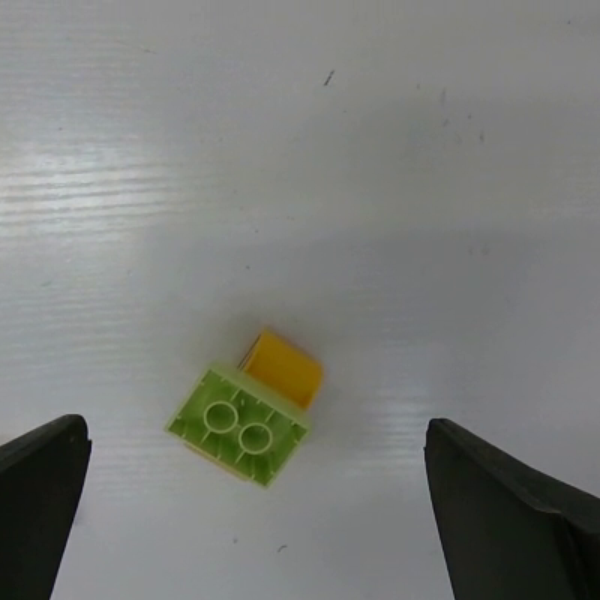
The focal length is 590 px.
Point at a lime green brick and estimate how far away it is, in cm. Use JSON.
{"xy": [236, 420], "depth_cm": 22.4}
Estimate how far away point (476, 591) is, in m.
0.11
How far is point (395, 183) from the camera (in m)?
0.24
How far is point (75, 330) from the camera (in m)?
0.25
